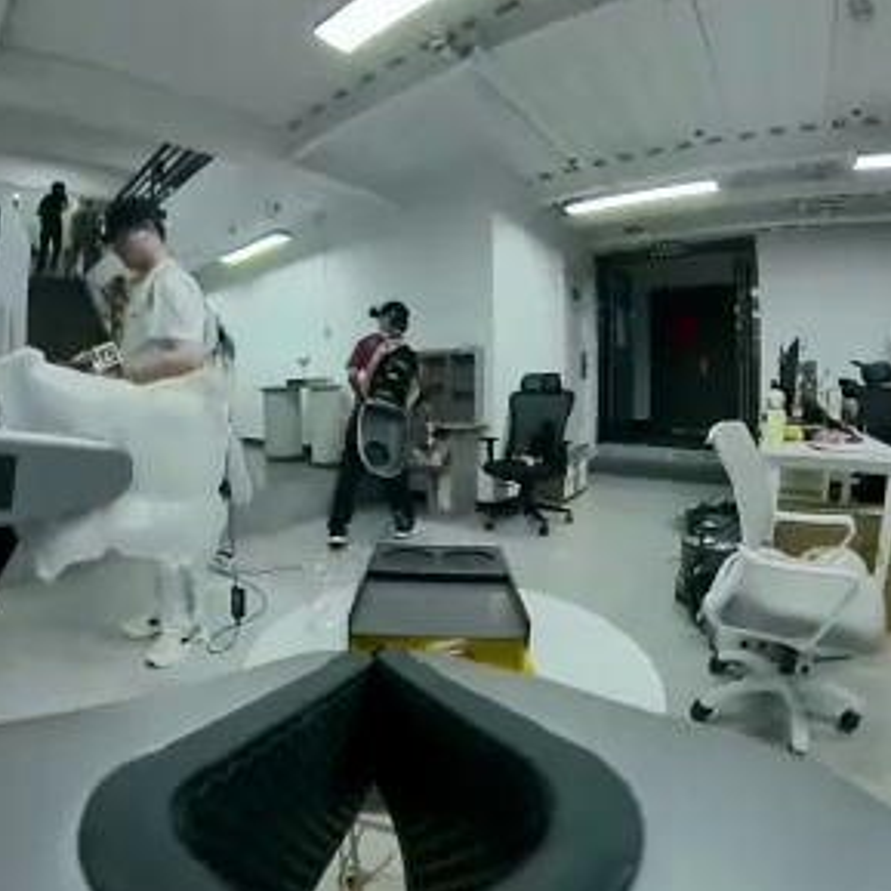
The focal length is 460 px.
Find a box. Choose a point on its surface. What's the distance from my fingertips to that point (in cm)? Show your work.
Where the fingertips would meet: at (351, 636), depth: about 10.7 cm
Box: at (439, 611), depth: about 52.6 cm
Ahead = object depth - fingertip depth = 52.6 - 10.7 = 41.9 cm
Right of the fingertips: about 7.7 cm
Down from the fingertips: about 17.8 cm
Straight-line distance = sqrt(ahead^2 + right^2 + down^2) = sqrt(41.9^2 + 7.7^2 + 17.8^2) = 46.2 cm
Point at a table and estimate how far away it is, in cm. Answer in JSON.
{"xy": [608, 661], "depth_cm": 51.4}
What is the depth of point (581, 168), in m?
3.372
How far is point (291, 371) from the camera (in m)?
4.736
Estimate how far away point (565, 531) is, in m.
2.917
